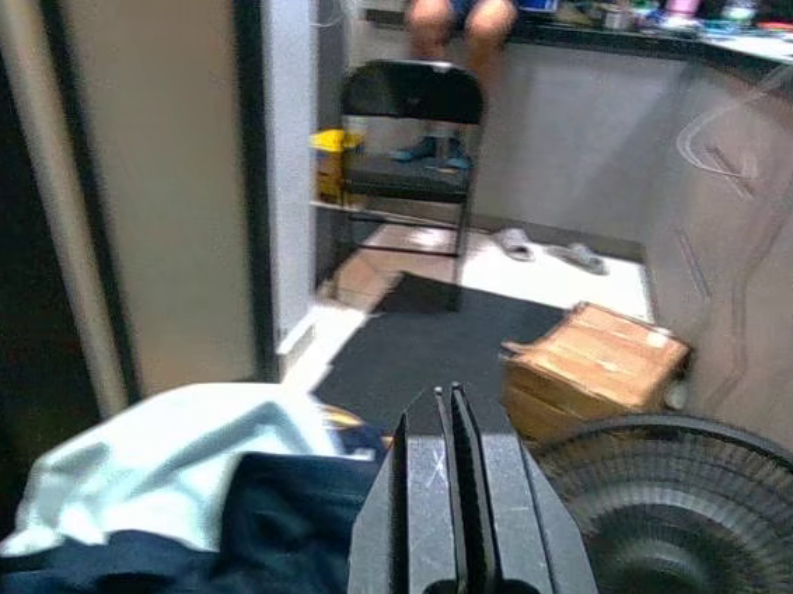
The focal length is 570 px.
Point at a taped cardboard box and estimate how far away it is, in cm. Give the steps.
Pixel: (604, 363)
Edges: (504, 389), (677, 340)
Apparent span = √((677 - 504)² + (389 - 340)²) = 180 px
True span ≈ 38.3 cm
Distance from the camera = focal length × true span / apparent span = 570 × 38.3 / 180 = 121.3 cm
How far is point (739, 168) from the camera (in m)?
1.18
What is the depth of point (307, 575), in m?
0.29
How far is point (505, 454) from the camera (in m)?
0.09
